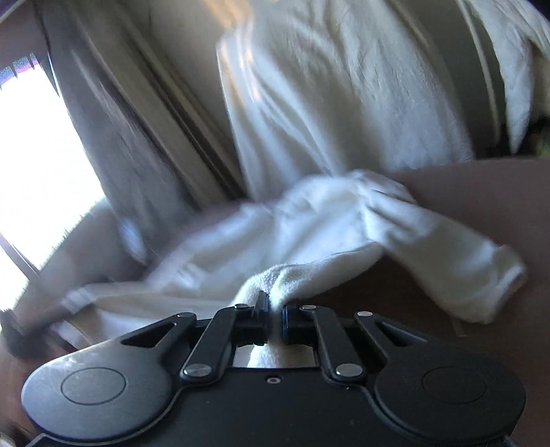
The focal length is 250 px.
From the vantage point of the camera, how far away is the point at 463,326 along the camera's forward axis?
0.223 metres

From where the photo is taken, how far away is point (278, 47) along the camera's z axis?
561mm

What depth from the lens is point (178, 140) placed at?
1.073 m

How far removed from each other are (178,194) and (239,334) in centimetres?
118.4

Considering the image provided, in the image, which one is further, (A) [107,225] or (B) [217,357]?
(A) [107,225]

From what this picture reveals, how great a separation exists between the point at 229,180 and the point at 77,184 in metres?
0.762

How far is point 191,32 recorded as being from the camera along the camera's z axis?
84.0cm

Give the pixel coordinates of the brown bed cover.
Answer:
(481, 192)

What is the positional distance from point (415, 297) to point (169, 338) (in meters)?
0.279

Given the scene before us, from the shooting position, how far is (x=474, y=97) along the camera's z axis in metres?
0.476

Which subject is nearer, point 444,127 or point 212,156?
point 444,127

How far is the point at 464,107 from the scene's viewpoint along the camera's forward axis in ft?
1.618

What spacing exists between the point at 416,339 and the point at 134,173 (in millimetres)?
1220

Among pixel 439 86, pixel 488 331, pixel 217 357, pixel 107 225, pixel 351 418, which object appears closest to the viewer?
pixel 351 418

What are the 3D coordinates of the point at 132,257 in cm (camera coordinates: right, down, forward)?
(-64.6, 5.6, 102.9)

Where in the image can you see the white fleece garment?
(309, 220)

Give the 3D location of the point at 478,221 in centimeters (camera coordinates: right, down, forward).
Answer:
(31.1, -3.6, 30.7)

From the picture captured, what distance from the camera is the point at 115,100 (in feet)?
2.838

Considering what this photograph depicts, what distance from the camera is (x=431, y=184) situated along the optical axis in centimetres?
41.9
